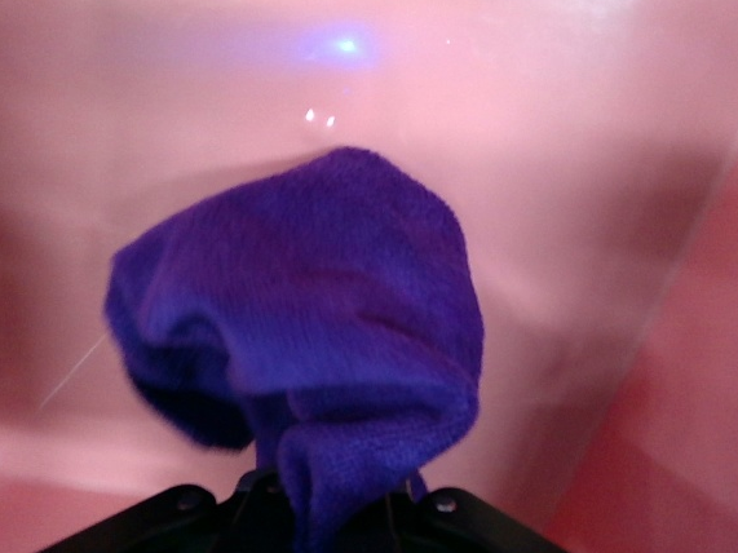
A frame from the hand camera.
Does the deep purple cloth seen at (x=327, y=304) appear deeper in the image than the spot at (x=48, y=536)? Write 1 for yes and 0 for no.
0
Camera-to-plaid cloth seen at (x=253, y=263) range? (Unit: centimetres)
not in this picture
